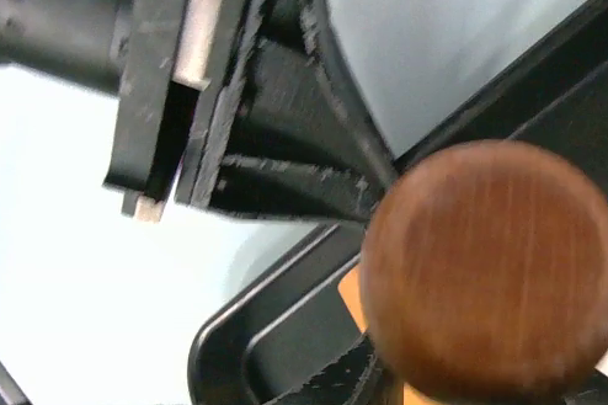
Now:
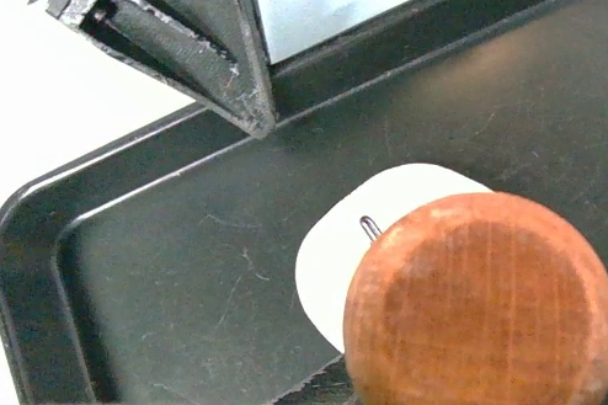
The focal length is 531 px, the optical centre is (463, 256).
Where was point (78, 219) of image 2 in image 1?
[255, 339]
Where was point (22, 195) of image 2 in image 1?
[204, 337]
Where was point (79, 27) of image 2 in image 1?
[208, 206]
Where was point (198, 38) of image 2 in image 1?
[319, 170]
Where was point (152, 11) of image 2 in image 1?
[269, 165]
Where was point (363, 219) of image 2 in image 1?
hidden
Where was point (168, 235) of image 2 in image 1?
[338, 344]
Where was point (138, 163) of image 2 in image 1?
[292, 283]
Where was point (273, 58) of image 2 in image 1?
[391, 137]
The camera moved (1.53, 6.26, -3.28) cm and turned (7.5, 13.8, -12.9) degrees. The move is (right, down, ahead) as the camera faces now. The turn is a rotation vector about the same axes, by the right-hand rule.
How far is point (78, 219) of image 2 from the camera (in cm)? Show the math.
In image 1: (255, 339)
Lens distortion: small
Corrected for the turn = (255, 339) rotated by (-7.5, -13.8, 12.9) degrees = (56, 356)
Disparity in y = 356 - 219 = 137 px
Pixels from centre = 356 - 256 = 100 px
Depth = (focal length · move down - pixels from centre · move ahead) / disparity = (531 · 6.26 - 100 · (-3.28)) / 137 = (3324.06 - (-328)) / 137 = 3652.06 / 137 = 26.7 cm
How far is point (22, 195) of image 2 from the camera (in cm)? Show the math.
In image 1: (204, 337)
Lens distortion: too large to triangulate
Depth by eye ≈ 24.4 cm
